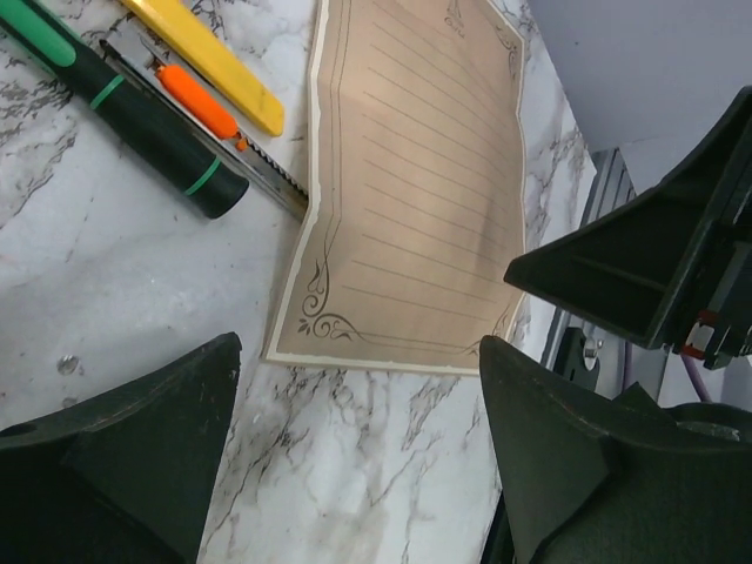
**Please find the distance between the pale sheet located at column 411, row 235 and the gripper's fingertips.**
9.6 cm

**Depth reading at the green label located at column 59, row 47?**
12.4 cm

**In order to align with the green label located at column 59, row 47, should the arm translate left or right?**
left

